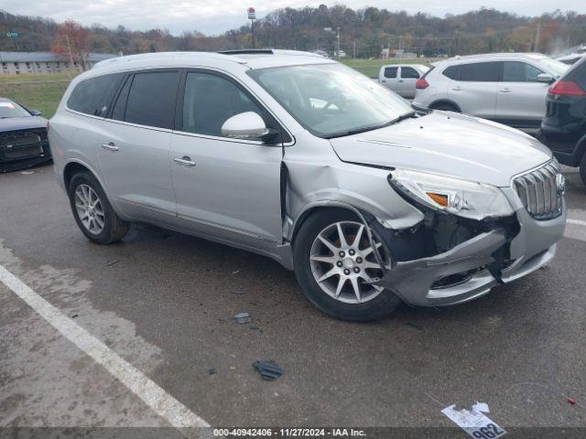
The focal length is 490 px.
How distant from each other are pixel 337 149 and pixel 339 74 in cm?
143

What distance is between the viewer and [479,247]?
2.88 metres

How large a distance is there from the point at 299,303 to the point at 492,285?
55.7 inches

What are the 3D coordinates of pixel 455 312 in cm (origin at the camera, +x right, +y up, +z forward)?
(116, -66, 348)

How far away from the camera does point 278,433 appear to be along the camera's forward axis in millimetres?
2475

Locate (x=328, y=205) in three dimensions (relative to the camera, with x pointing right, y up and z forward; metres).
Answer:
(0.23, 0.09, 3.24)

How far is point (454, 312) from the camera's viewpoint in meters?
3.48

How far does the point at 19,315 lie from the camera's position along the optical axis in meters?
3.86

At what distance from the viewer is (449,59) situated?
11.1m

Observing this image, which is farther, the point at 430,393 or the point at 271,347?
the point at 271,347

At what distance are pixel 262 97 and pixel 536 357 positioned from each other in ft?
8.32

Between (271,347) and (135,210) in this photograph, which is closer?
(271,347)

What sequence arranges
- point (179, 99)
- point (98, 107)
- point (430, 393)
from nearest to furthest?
point (430, 393)
point (179, 99)
point (98, 107)

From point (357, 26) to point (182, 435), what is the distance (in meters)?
42.6

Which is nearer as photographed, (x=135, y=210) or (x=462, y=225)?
(x=462, y=225)

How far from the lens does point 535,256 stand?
3230 millimetres

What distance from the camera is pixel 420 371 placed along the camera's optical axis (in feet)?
9.41

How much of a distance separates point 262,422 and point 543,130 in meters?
5.51

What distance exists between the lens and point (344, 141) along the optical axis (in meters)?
3.40

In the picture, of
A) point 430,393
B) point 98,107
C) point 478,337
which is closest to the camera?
point 430,393

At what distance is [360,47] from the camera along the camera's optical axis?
40312 millimetres

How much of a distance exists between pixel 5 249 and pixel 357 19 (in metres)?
40.9

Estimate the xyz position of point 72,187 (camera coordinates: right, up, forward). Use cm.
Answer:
(-242, 35, 537)
